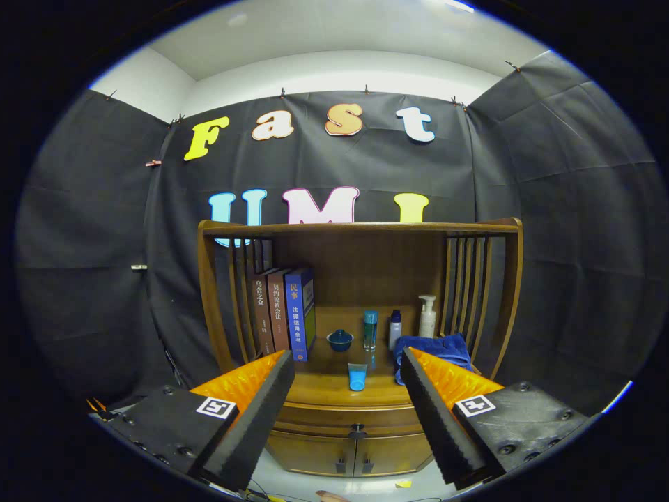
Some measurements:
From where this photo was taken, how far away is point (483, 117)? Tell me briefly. Looks like 0.893 metres.
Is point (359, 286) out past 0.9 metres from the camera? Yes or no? no
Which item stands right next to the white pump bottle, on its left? A small bottle with a white cap
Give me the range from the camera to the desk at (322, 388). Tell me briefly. About 0.411 metres.
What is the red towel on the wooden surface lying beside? The towel is blue, not red; it's beside some bottles.
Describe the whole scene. A wooden cabinet with a shelf holds books, bottles, a small bowl, a tube and a cloth, in front of walls draped in black fabric. Colourful cut-out letters are fixed to the fabric above and behind it. Two dark gripper jaws with orange parts and square markers reach in from the bottom.
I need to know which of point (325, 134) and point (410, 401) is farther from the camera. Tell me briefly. Point (325, 134), by depth.
